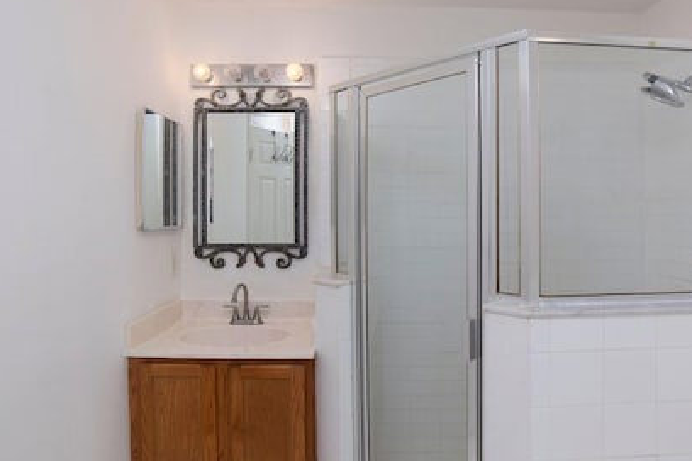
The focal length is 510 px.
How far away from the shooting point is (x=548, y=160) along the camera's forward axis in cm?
148

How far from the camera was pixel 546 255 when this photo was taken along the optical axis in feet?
4.84

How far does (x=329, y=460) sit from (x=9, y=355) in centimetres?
125

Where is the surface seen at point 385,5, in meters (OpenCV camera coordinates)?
(0.22, -1.18, 2.65)

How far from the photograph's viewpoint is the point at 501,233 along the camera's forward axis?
1563 millimetres

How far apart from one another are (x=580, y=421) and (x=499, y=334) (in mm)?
325

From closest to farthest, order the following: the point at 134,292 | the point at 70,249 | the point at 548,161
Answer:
the point at 548,161, the point at 70,249, the point at 134,292

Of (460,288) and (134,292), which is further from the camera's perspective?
(134,292)

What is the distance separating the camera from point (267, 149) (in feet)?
8.85

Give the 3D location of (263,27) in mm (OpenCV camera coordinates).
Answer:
(-417, -1057, 2691)

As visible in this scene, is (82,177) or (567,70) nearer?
(567,70)

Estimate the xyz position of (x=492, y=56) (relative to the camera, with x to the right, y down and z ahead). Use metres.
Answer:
(0.46, -0.54, 1.54)

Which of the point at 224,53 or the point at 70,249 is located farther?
the point at 224,53

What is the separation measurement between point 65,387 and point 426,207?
1.32 metres

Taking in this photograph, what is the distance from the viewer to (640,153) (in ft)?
5.23

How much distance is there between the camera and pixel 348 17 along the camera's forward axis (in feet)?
8.74

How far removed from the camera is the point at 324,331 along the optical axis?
217 centimetres

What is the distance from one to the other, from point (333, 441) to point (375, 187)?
1.05 metres

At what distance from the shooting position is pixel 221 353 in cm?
219

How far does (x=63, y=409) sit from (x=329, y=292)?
3.18ft

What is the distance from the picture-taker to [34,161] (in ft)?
5.13

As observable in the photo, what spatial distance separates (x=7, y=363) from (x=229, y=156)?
4.88ft

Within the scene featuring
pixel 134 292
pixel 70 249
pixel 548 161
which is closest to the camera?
pixel 548 161
